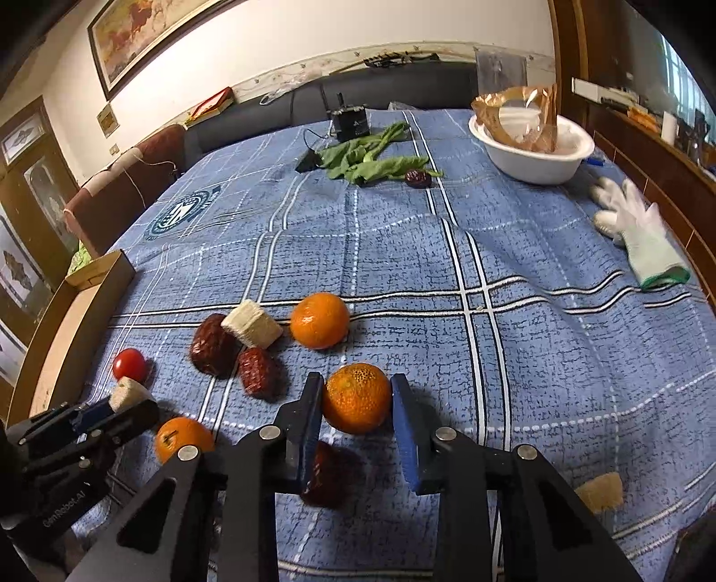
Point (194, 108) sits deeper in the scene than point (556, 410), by 112.9 centimetres.
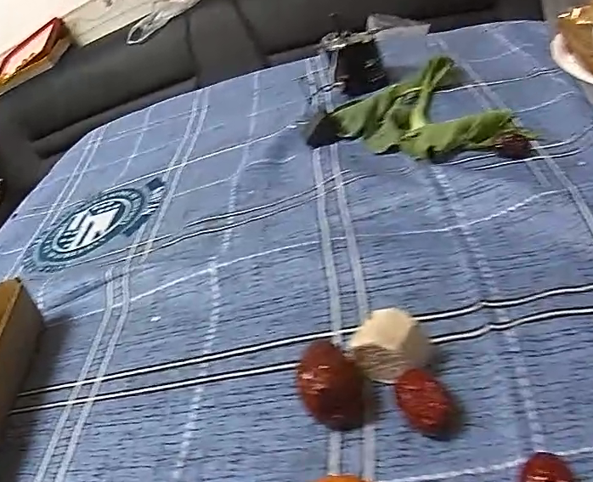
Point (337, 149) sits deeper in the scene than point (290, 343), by 17.3 centimetres.
